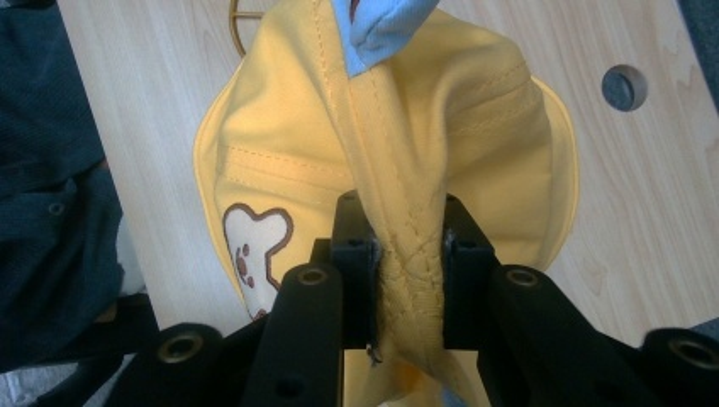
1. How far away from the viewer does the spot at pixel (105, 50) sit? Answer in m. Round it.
0.35 m.
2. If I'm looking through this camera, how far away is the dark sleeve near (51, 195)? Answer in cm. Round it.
35 cm.
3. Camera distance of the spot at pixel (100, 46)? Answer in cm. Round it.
35 cm.
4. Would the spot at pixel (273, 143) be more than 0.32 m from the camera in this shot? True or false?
False.
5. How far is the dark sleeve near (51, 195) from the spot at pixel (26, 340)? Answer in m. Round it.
0.17 m.
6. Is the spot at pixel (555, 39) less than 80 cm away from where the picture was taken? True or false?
True.
